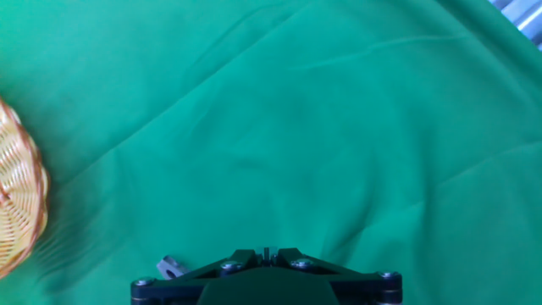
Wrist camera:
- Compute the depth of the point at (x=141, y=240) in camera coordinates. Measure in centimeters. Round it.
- I'd say 34 centimeters.
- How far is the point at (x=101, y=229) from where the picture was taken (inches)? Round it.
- It's 13 inches away.
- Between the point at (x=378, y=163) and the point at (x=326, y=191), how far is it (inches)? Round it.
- Around 2 inches.
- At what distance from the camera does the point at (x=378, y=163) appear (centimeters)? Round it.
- Approximately 31 centimeters.
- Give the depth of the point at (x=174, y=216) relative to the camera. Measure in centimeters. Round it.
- 33 centimeters from the camera.
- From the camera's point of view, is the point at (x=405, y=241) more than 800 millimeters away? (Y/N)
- N
